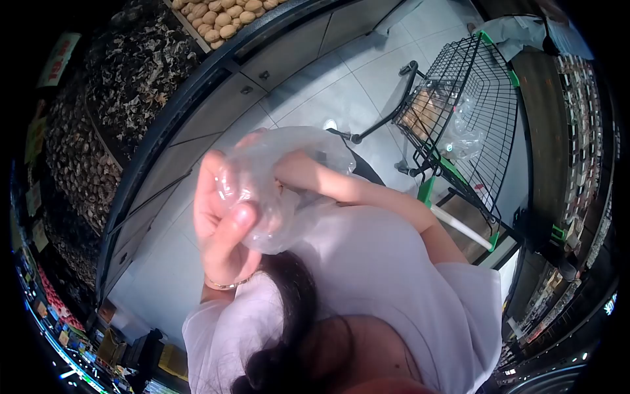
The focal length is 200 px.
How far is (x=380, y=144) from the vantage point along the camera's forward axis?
1256 mm

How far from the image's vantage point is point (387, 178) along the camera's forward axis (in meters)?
1.345

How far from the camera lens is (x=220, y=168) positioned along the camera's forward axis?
0.112m

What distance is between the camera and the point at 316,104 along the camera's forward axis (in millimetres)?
1120

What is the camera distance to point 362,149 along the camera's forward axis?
1.237m

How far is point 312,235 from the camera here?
0.209 meters

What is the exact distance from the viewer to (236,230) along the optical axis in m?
0.119

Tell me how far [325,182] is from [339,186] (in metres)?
0.020

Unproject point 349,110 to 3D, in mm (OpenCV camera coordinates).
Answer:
(189, -578, 1145)

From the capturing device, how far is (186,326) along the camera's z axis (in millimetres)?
206

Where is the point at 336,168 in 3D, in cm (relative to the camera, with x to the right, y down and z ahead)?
(2.7, -5.5, 30.7)

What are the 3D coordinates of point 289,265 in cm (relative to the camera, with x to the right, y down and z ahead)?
(-2.5, 5.4, 16.8)

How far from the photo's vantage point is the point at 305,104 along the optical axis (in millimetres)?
1117
